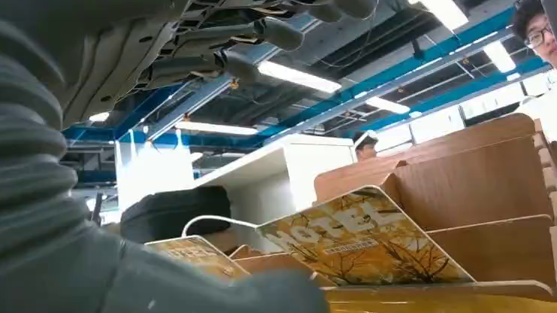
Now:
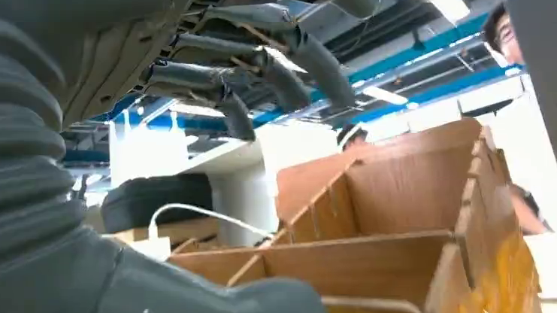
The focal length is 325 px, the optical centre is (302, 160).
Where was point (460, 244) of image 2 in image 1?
out of view
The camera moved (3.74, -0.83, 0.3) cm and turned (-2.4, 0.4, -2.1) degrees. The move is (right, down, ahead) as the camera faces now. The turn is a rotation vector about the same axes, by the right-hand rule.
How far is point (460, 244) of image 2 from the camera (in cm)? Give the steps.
In image 1: out of view, so can't triangulate
Depth by eye ≈ 11.1 cm
